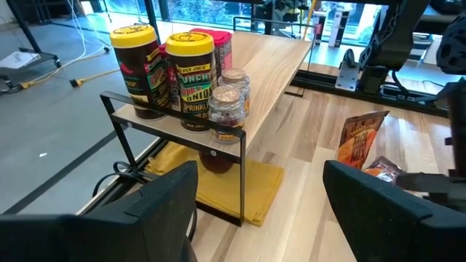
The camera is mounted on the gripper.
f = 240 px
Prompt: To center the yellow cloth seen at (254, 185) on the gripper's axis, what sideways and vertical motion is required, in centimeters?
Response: 2.2 to the right; 16.5 down

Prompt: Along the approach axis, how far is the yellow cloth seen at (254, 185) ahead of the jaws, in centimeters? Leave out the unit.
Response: 25.1

